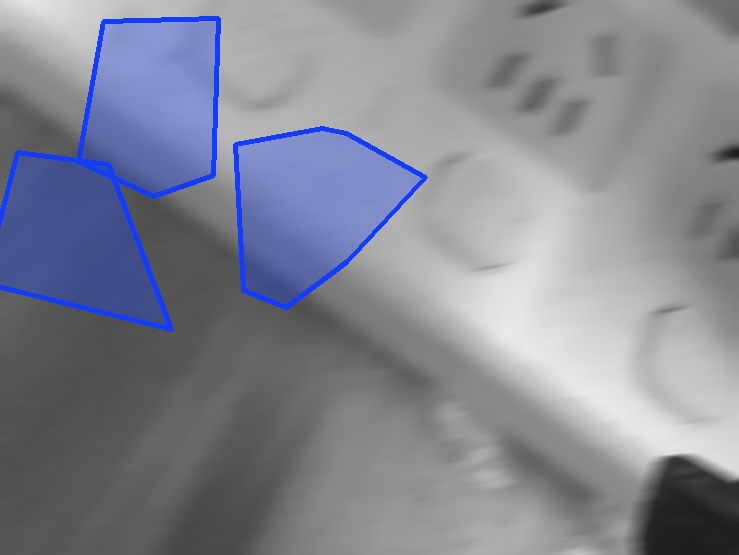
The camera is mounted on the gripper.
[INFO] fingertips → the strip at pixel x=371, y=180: 50 mm
